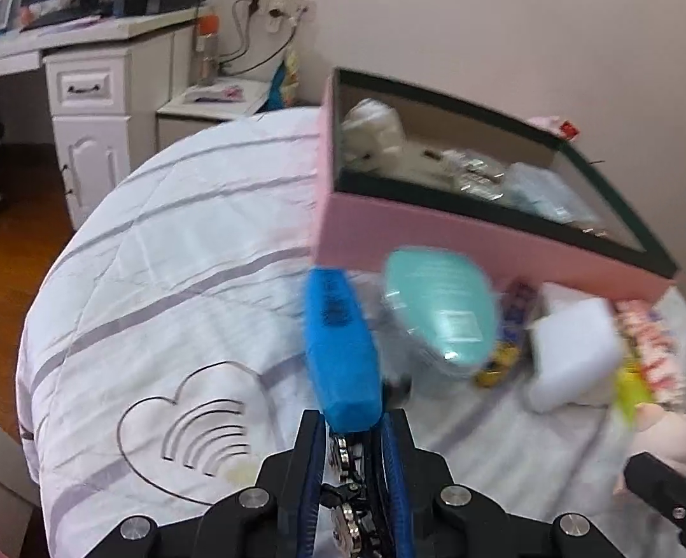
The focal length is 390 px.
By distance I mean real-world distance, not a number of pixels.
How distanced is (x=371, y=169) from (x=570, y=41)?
1379mm

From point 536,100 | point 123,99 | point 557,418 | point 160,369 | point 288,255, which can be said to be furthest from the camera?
point 536,100

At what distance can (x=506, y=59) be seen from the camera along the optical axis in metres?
1.168

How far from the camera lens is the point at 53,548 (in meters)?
0.091

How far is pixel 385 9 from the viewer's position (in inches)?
43.54

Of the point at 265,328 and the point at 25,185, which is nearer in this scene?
the point at 265,328

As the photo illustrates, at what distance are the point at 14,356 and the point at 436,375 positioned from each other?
1152 millimetres

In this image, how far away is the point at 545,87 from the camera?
1.209m

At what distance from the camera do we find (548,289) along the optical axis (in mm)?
225

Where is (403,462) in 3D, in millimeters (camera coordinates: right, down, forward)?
(14, 43, 85)

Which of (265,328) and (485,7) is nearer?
(265,328)

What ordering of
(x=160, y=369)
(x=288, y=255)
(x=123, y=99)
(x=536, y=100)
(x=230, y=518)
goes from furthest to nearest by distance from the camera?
1. (x=536, y=100)
2. (x=123, y=99)
3. (x=288, y=255)
4. (x=160, y=369)
5. (x=230, y=518)

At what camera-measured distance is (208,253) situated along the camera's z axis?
0.654 feet

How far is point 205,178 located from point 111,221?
0.241 feet

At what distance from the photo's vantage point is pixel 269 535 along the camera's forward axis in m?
0.064

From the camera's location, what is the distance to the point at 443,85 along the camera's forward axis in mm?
1271

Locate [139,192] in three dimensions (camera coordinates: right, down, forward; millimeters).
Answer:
(-135, -61, 231)

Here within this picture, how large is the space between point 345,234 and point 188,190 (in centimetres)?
11.3

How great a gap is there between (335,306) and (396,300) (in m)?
0.026

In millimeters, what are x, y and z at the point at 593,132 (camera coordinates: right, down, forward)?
(1004, -627, 1280)

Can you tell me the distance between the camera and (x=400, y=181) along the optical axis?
18.7 cm

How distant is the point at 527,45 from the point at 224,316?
1.468 metres

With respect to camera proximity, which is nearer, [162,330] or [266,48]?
[162,330]
